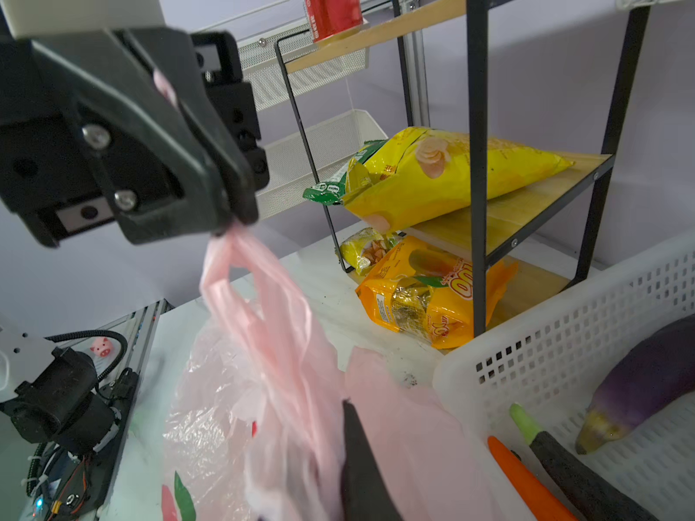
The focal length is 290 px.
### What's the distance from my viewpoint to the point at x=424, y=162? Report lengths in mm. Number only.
254

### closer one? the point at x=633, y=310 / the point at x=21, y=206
point at x=21, y=206

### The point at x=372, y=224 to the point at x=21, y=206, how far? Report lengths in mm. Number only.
221

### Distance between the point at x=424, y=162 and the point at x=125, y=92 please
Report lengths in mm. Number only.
224

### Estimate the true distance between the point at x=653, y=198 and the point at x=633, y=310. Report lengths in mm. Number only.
166

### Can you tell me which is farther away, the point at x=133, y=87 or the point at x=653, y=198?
point at x=653, y=198

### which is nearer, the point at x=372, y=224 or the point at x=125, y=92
point at x=125, y=92

